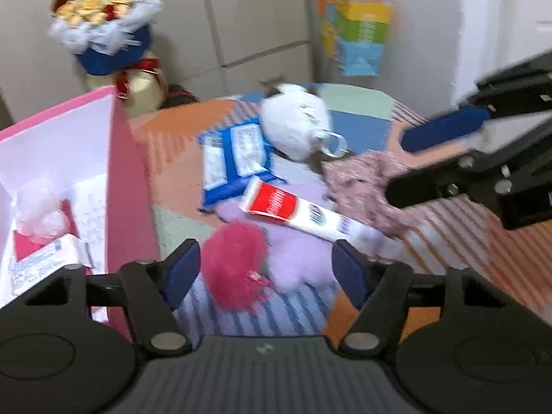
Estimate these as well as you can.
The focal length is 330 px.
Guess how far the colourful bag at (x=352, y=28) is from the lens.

70.8 cm

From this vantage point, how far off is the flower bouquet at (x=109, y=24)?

59.7 cm

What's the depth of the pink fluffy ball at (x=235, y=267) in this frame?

22.4 cm

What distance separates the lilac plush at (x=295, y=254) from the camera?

23.9 cm

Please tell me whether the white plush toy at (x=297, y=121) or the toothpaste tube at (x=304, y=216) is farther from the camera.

the white plush toy

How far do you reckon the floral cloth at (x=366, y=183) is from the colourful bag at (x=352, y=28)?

55.6 cm

